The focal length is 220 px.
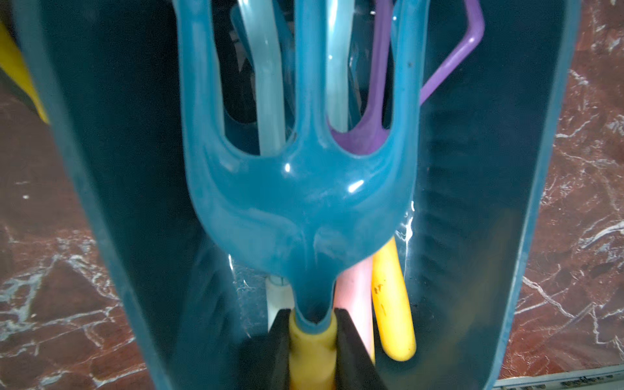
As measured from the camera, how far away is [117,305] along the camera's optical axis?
0.144 m

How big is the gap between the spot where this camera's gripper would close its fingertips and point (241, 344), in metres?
0.097

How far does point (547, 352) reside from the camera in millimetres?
244

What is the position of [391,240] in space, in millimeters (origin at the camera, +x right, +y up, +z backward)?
(46, -25, -125)

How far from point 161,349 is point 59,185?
0.354 feet

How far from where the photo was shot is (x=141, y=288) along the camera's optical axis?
0.075 m

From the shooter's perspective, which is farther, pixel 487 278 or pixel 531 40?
pixel 487 278

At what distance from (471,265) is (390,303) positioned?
5.0 centimetres

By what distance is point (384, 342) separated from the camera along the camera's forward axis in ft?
0.488

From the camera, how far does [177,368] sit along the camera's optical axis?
0.090 m

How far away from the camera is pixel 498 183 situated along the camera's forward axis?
101 mm

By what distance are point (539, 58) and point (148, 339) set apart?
17.1 cm

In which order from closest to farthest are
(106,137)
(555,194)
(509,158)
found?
1. (106,137)
2. (509,158)
3. (555,194)

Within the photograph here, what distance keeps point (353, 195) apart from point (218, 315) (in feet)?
0.382

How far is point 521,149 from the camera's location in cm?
9.0

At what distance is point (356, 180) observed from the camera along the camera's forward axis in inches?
2.80

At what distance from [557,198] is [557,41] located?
0.174 m

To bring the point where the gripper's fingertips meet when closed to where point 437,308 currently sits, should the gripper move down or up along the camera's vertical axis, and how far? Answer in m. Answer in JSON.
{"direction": "down", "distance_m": 0.025}

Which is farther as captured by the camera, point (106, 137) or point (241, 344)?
point (241, 344)

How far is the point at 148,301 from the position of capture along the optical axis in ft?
0.257

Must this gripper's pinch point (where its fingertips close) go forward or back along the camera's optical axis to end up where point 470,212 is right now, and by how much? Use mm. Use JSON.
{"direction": "forward", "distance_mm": 23}

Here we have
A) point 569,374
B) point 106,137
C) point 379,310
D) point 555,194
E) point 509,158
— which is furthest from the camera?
point 569,374

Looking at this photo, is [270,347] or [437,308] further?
[437,308]

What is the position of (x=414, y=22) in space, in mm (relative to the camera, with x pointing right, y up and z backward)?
(32, 50, -68)

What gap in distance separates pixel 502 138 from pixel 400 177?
6.2cm

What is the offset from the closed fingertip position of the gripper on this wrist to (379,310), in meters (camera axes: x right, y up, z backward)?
(0.043, -0.019, -0.044)

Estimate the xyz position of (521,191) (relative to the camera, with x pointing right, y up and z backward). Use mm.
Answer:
(90, 1, -93)
